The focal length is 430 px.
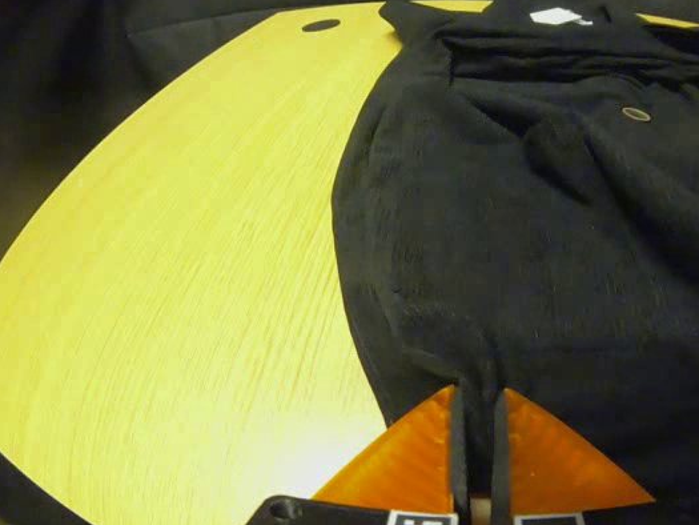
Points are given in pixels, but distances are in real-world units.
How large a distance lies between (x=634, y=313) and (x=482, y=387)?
6.6cm

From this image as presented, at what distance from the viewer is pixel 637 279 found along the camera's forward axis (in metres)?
0.139

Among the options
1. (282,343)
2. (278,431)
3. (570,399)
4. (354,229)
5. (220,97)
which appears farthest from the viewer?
(220,97)

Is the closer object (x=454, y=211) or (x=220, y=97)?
(x=454, y=211)

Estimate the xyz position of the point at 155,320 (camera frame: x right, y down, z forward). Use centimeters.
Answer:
(-9.9, 3.3, 19.4)

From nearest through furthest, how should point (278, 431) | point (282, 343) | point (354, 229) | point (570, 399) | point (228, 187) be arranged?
point (570, 399), point (278, 431), point (282, 343), point (354, 229), point (228, 187)

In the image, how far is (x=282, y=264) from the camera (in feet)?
0.660

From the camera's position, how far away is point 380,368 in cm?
15.3

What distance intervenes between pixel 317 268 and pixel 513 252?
0.088 m

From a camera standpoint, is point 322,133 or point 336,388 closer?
point 336,388

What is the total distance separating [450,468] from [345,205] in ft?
0.493

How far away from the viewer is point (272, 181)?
24.8 centimetres

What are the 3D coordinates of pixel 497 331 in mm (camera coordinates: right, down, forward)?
(52, 29, 145)

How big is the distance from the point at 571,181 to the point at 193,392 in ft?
0.661

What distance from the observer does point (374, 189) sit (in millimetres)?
206

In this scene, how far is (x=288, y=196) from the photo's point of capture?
0.235 metres

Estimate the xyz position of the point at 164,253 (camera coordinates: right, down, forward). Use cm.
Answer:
(-10.7, -0.3, 22.4)

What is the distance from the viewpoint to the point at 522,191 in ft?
0.608

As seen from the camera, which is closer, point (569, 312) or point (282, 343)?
point (569, 312)

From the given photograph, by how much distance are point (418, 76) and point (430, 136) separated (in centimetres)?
8.0

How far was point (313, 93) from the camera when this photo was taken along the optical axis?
32.4cm

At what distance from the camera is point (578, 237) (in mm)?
160

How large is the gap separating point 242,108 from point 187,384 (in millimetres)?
258
